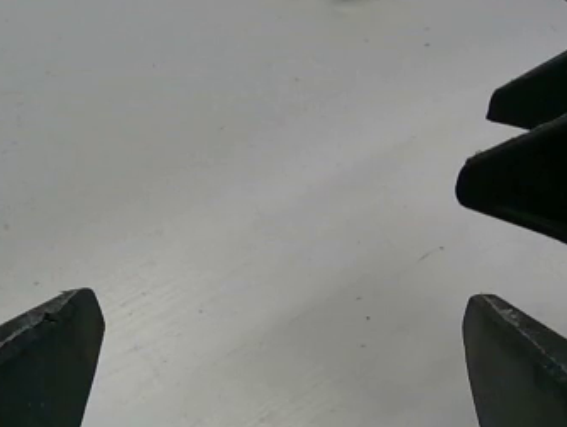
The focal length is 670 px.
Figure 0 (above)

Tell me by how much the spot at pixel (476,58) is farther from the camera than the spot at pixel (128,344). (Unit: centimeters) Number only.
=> 21.1
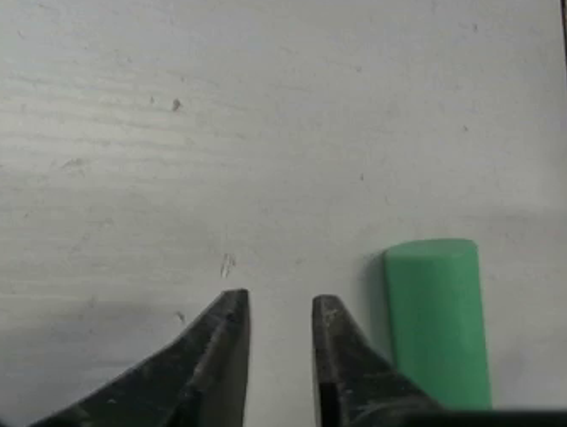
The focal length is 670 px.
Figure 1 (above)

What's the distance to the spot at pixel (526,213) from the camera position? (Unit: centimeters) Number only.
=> 27.6
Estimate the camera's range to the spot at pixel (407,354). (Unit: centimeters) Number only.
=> 21.7
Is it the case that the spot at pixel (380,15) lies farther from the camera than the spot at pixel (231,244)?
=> yes
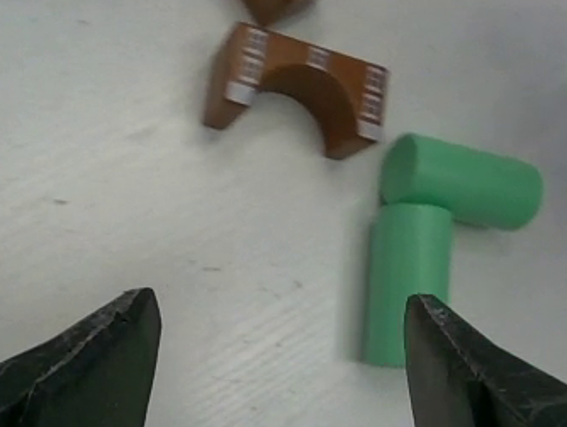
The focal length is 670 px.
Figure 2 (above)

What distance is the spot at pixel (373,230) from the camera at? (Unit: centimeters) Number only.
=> 25.7
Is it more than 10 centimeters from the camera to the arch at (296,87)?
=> yes
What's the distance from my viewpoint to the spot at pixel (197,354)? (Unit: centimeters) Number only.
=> 23.6
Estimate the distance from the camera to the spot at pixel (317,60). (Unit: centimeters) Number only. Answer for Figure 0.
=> 49.0
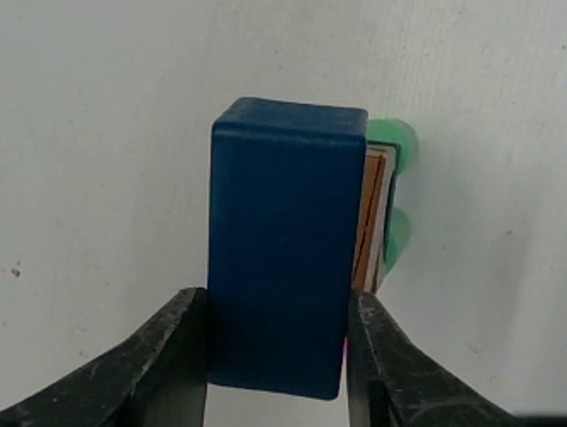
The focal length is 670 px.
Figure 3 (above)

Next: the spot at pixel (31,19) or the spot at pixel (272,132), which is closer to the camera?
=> spot at pixel (272,132)
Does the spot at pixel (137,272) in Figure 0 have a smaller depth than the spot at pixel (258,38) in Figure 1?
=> no
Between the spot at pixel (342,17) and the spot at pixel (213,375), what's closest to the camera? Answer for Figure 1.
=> spot at pixel (213,375)
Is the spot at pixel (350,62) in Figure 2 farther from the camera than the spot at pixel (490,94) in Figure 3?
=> no
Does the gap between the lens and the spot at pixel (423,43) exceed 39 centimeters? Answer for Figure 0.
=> yes
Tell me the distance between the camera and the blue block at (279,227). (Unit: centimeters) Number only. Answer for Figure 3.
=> 13.4
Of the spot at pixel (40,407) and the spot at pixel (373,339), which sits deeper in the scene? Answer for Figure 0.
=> spot at pixel (373,339)
